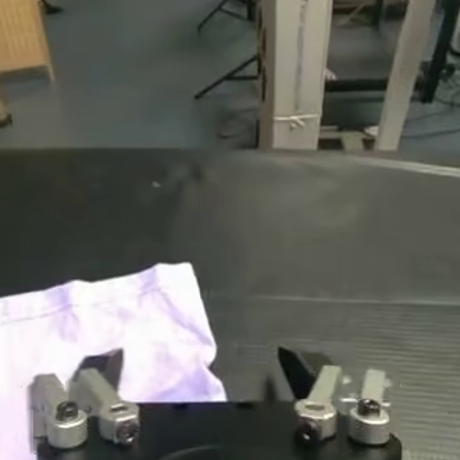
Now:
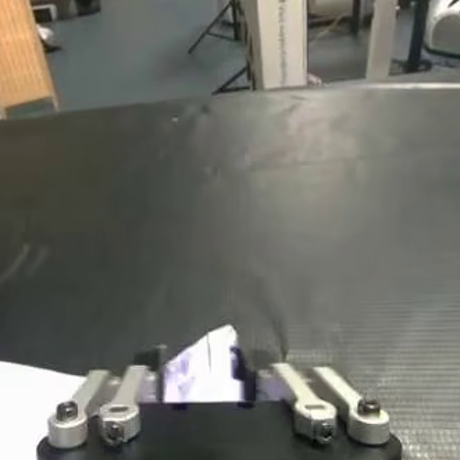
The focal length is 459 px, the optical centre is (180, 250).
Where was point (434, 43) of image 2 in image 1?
[459, 45]
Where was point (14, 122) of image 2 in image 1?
out of view
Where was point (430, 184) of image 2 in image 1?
out of view
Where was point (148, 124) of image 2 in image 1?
[120, 188]
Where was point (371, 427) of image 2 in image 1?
on the gripper
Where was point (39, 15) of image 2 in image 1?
out of view
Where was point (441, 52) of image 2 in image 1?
out of view
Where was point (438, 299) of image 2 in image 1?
out of view
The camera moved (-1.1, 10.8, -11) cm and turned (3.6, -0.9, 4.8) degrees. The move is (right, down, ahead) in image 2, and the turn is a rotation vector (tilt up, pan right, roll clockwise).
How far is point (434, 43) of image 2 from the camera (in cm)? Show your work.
In image 1: (459, 45)
Lens distortion: small
With the camera's turn undone = (459, 45) rotated by (-3.6, 0.9, -4.8) degrees = (445, 55)
Shift in y = 55 - 43 = 12 px
Pixels from centre = 55 - 250 = -195 px
Depth = (focal length * move down - pixels from centre * move ahead) / shift = (459 * 10.8 - (-195) * (-11)) / 12 = (4957.2 - 2145) / 12 = 2812.2 / 12 = 234.3 cm
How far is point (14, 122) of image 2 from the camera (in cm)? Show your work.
In image 1: out of view, so can't triangulate
Estimated depth ≈ 53.1 cm
